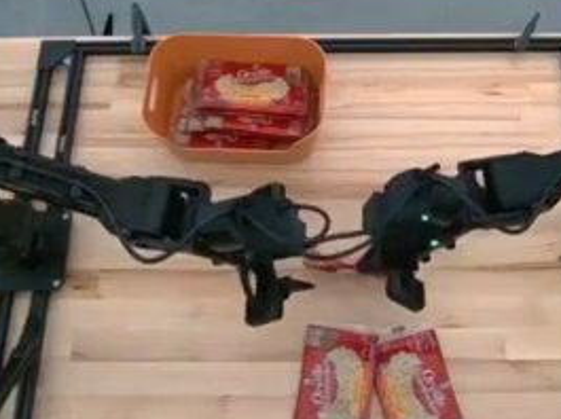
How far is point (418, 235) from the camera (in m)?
0.837
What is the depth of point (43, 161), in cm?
69.4
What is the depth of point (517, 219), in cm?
75.9
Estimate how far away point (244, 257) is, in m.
0.815
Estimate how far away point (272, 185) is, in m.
0.882
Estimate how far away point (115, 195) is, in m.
0.726
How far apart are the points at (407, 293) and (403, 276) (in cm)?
2.1
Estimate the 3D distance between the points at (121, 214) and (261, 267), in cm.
19.7
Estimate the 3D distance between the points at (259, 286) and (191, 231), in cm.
13.6
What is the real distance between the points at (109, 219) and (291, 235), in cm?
20.6
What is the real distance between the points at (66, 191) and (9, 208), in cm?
23.6
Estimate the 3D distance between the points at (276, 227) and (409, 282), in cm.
17.5
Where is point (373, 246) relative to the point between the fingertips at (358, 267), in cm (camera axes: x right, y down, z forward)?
1.9, -3.3, -2.3
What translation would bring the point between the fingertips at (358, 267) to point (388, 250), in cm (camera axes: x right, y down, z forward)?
3.5, -3.2, -5.5
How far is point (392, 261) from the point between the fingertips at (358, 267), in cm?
8.3
